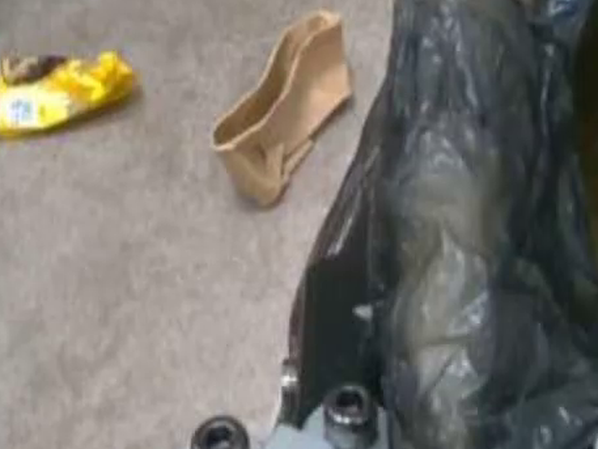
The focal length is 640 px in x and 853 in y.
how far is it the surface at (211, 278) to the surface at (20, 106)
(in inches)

10.6

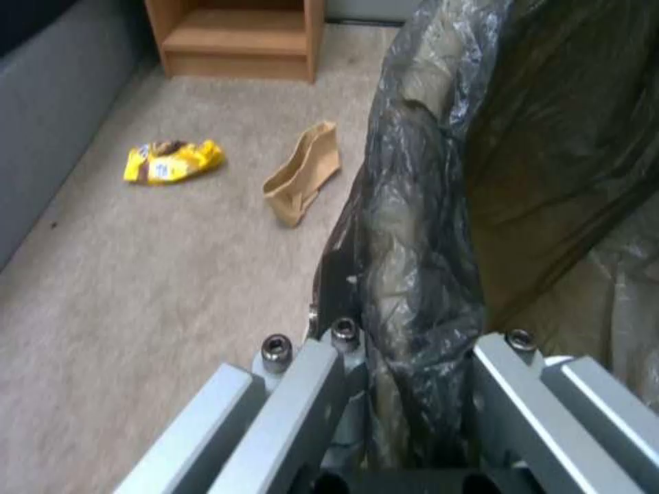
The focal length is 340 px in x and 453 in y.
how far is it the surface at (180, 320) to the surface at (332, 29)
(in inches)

33.3

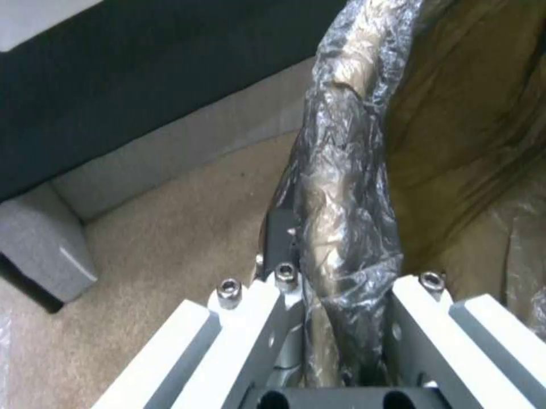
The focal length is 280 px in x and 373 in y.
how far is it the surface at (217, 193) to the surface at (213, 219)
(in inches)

1.6

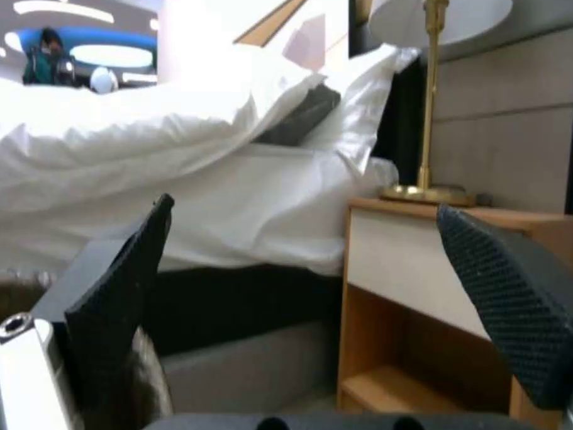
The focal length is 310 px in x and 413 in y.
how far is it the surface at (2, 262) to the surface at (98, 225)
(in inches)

4.8

